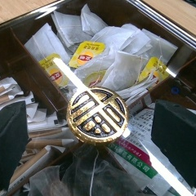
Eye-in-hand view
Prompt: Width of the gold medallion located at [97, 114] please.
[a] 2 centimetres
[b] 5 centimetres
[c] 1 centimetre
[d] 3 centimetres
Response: d

